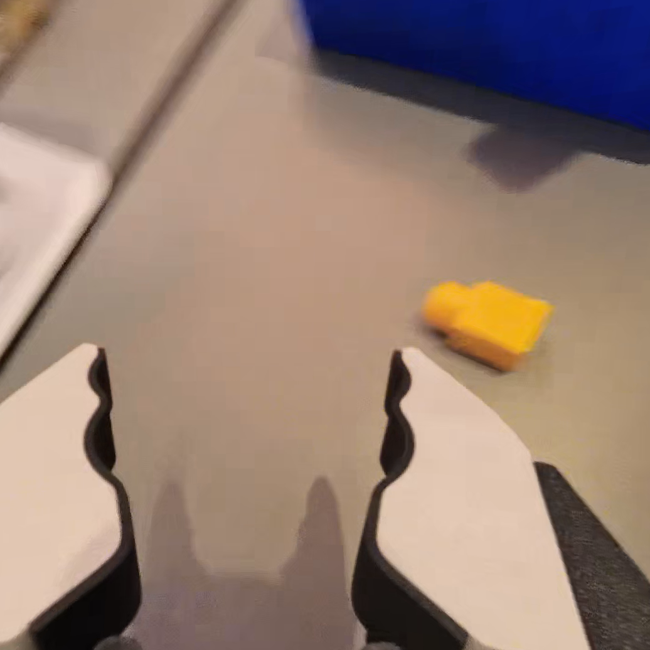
(1) Who's closer to the camera, pixel (x=56, y=154) or pixel (x=33, y=561)?
Solution: Pixel (x=33, y=561).
(2) Looking at this photo, what's the depth of pixel (x=329, y=281)?
Solution: 34.7 centimeters.
(3) Is distance camera to pixel (x=410, y=184) smaller than 20 centimeters?
Solution: No.
